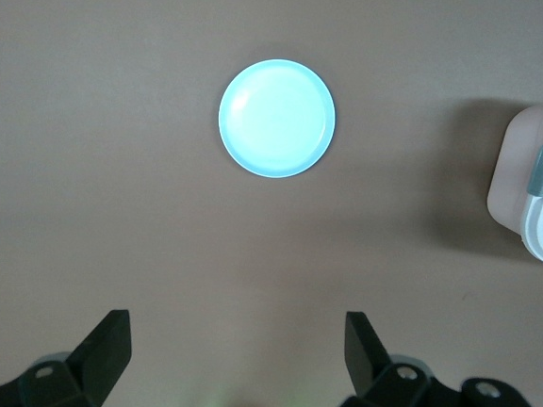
Edge to edge, the light-blue plate seen at (277, 109) spans 0.184 m.
